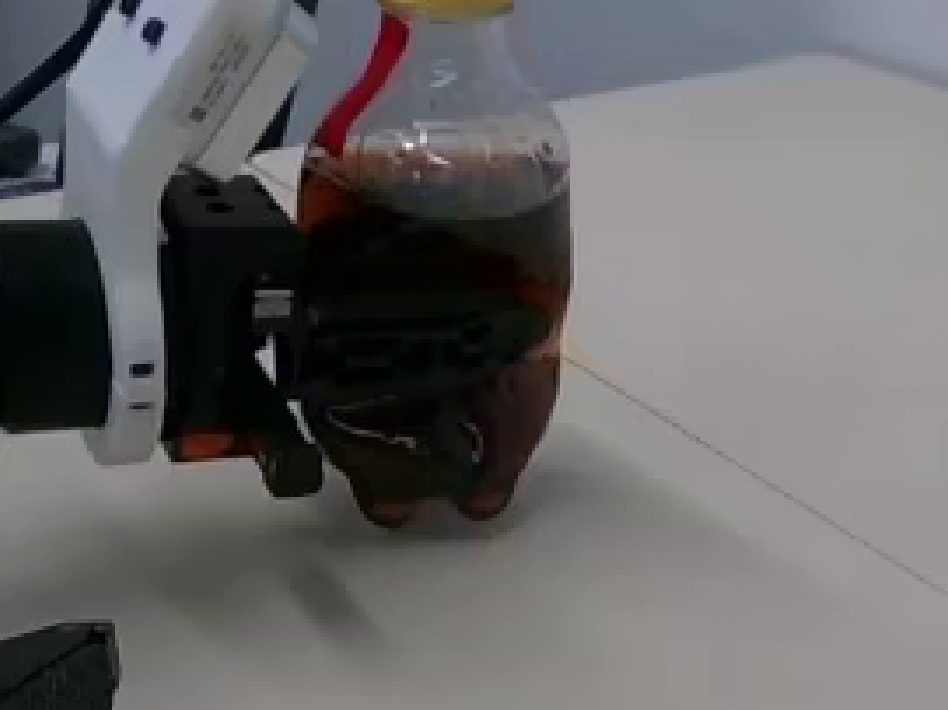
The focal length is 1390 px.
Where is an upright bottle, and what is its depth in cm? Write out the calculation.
Position in the image: (432, 260)
Edge pixels: (299, 225), (571, 225)
Size in pixels = 571 - 299 = 272 px
Real size: about 7.0 cm
Depth = focal length * real size / size in pixels = 1390 * 7.0 / 272 = 35.8 cm
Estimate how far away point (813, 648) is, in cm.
34.4
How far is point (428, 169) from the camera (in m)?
0.327
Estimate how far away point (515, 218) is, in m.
0.337
